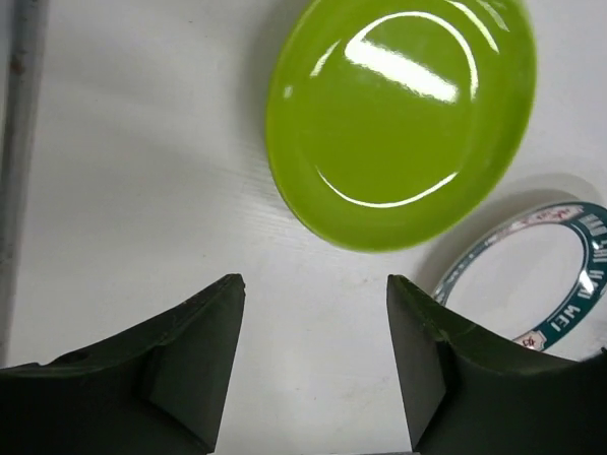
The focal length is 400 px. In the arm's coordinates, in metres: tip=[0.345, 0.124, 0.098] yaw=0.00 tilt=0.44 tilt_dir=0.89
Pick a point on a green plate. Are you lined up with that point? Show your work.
Green plate: at (401, 95)
Where the gripper would land: (271, 188)
Gap right in the picture ≈ 0.072 m
Gap up in the picture ≈ 0.046 m
Picture right, in the arm's axes = (cos(yaw), sin(yaw)) = (cos(0.00), sin(0.00)) = (1.000, 0.000)
Picture up, in the arm's axes = (-sin(yaw), cos(yaw)) = (0.000, 1.000)
Move = gap right · picture right + gap up · picture up = 0.072 · (1.000, 0.000) + 0.046 · (0.000, 1.000) = (0.072, 0.046) m
Goal = tip + move = (0.345, 0.124) + (0.072, 0.046) = (0.417, 0.170) m
Length of the move = √(0.072² + 0.046²) = 0.085 m
Lined up (within 0.02 m)? 0.085 ≥ 0.02, so no
